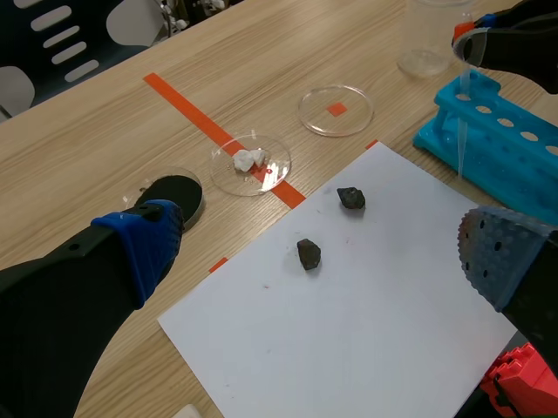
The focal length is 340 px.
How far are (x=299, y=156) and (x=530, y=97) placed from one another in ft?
0.967

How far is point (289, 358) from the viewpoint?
0.889ft

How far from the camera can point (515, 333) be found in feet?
0.882

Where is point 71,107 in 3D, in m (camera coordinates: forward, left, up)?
(0.467, 0.290, 0.149)

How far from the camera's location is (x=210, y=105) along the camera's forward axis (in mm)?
448

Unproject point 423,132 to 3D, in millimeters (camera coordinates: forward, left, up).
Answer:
(368, -152, 89)

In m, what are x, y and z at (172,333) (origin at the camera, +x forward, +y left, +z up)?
(0.288, 0.093, -0.100)

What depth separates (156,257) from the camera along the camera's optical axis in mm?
102

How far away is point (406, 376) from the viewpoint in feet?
0.847

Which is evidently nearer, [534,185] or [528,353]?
[528,353]

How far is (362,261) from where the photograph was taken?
312mm

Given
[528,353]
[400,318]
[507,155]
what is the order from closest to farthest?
[528,353] < [400,318] < [507,155]

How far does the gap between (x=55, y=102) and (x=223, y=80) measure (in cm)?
23.8

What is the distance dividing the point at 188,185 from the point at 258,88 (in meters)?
0.179

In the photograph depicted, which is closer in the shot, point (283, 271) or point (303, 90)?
point (283, 271)

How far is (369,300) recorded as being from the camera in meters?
0.292

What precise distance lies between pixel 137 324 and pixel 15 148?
30.9 cm

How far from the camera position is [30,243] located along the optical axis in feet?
1.146

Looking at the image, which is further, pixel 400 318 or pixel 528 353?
pixel 400 318

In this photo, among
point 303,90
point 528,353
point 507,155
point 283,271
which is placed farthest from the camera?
point 303,90

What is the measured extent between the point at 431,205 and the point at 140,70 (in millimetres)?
443

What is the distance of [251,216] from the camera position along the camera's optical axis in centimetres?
34.8

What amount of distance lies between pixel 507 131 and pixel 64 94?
0.549m
